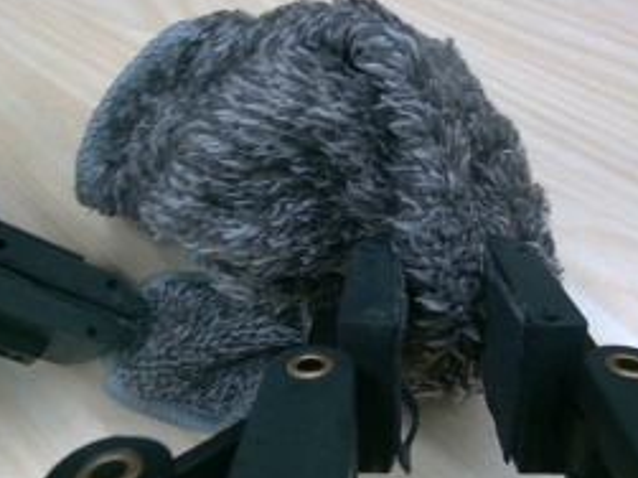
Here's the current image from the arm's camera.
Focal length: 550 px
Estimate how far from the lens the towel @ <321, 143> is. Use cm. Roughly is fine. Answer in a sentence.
In camera coordinates, the towel @ <321, 143> has a depth of 10 cm.
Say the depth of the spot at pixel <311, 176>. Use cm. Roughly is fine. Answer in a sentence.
In this image, the depth of the spot at pixel <311, 176> is roughly 11 cm.
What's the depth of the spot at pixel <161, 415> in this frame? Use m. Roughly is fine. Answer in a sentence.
The spot at pixel <161, 415> is at a depth of 0.15 m.
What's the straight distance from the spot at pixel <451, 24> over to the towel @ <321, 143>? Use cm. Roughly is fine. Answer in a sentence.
In the real scene, the spot at pixel <451, 24> and the towel @ <321, 143> are separated by 18 cm, point to point.
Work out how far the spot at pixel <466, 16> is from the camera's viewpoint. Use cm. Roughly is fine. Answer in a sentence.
Along the camera's viewing axis, the spot at pixel <466, 16> is 25 cm out.
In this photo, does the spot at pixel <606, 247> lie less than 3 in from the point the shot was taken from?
No
